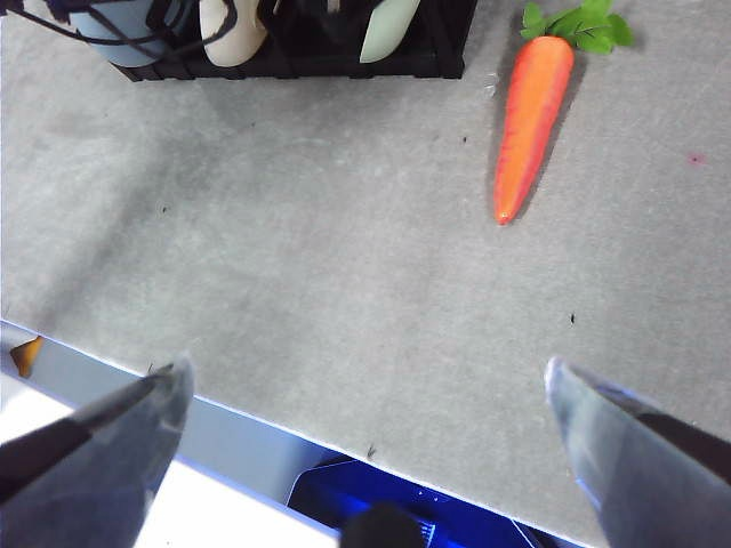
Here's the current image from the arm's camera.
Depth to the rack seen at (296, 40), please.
19.3 inches.
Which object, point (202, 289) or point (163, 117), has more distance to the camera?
Point (163, 117).
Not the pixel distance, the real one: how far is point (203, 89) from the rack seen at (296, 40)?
4.9 inches.
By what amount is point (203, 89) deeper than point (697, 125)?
8.0 inches.
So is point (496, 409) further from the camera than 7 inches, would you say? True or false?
True.
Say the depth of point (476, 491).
12.7 inches.
